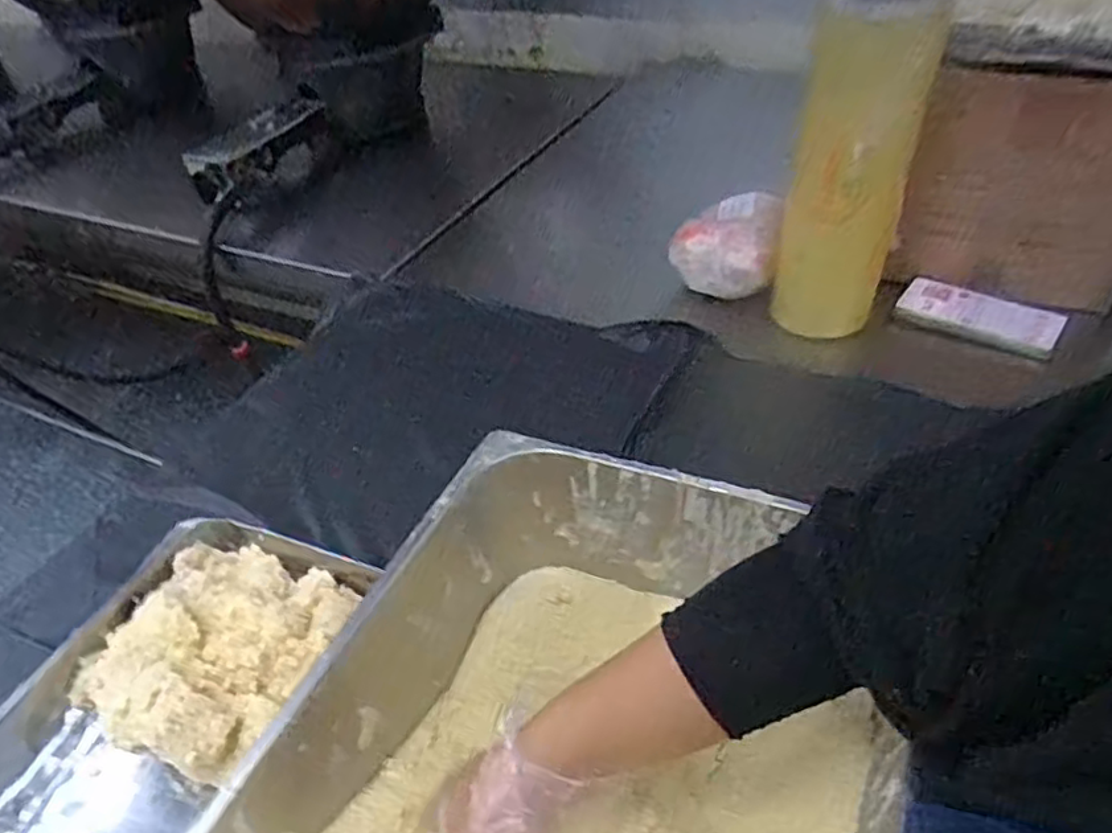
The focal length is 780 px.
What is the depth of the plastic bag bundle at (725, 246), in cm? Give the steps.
Endpoints: (668, 246), (776, 246)
Actual span: about 12.7 cm
Span in pixels = 776 - 668 = 108 px
Depth = focal length * actual span / span in pixels = 780 * 12.7 / 108 = 91.7 cm
